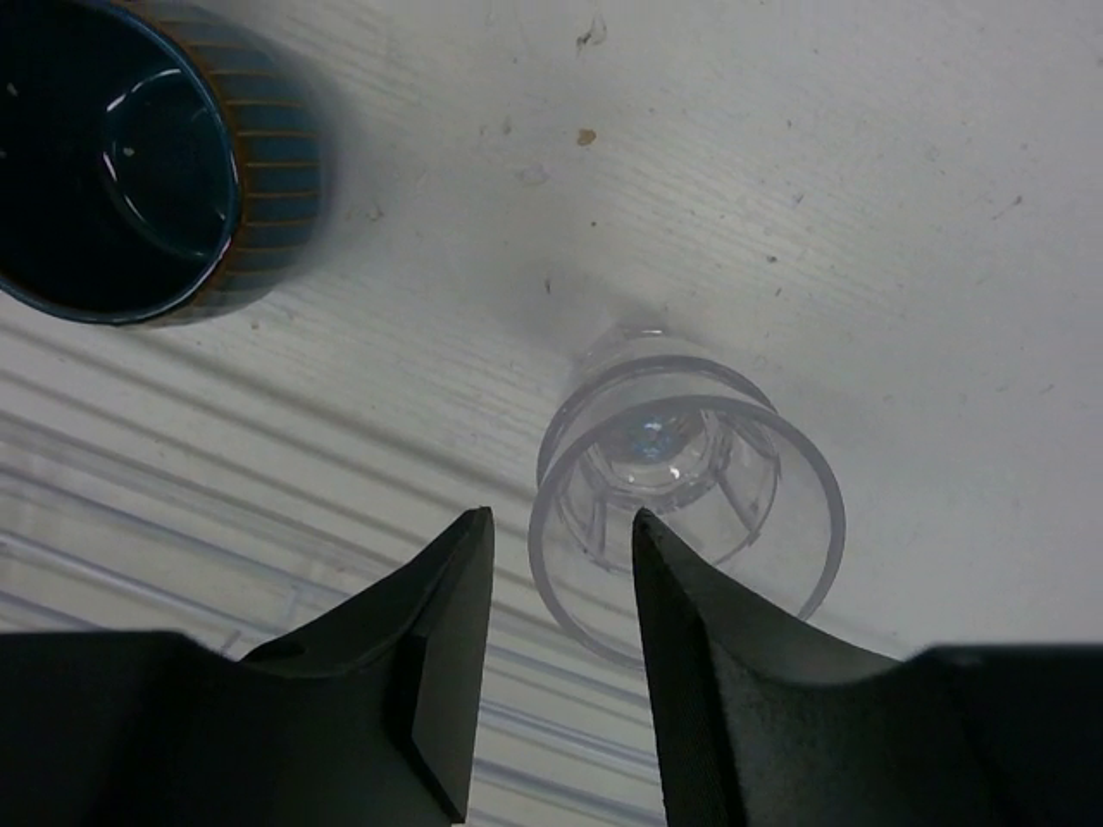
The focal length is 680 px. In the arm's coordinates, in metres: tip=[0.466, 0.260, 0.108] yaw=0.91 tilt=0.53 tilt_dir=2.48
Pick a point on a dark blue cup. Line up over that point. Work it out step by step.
Dark blue cup: pixel (162, 154)
Spot straight below the gripper: (562, 387)
Offset right in the picture: about -0.120 m
Offset up in the picture: about 0.076 m
Picture right, in the arm's axes = (cos(yaw), sin(yaw)) = (cos(0.91), sin(0.91)) = (0.614, 0.790)
Picture up, in the arm's axes = (-sin(yaw), cos(yaw)) = (-0.790, 0.614)
Move = offset right * picture right + offset up * picture up = -0.120 * (0.614, 0.790) + 0.076 * (-0.790, 0.614) = (-0.134, -0.048) m
Goal = tip + move = (0.466, 0.260) + (-0.134, -0.048) = (0.332, 0.212) m
Length of the move = sqrt((-0.134)^2 + (-0.048)^2) = 0.142 m
Lined up to begin with (within 0.02 m)? 0.142 >= 0.02, so no
